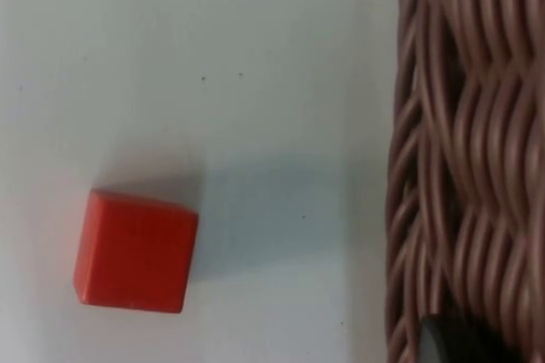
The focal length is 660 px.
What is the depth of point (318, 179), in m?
0.230
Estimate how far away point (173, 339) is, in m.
0.215
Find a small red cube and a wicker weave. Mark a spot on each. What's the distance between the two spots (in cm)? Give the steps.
Small red cube: pixel (137, 251), depth: about 18.7 cm
Wicker weave: pixel (487, 125), depth: about 13.6 cm
Offset in the image plane: about 8.5 cm
Depth offset = 18.7 - 13.6 = 5.1 cm
Distance = sqrt(offset in the image plane^2 + depth offset^2) = sqrt(8.5^2 + 5.1^2) = 9.9 cm
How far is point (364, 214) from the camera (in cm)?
23.7
